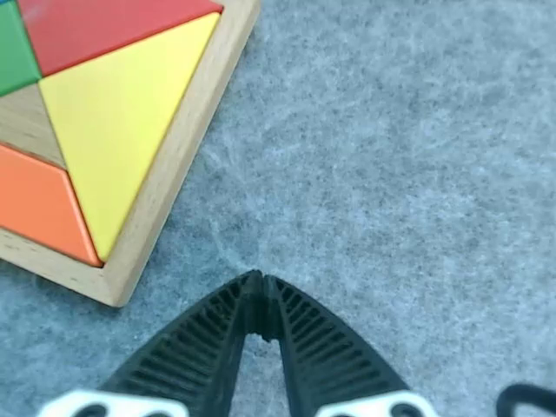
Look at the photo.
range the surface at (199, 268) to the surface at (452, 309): 88 millimetres
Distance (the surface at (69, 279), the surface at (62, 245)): 11 millimetres
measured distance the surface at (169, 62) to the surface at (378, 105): 76 millimetres
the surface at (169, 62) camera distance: 138 millimetres
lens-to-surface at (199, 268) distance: 137 millimetres
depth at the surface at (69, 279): 128 millimetres
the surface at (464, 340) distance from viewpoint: 133 millimetres
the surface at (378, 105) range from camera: 145 millimetres
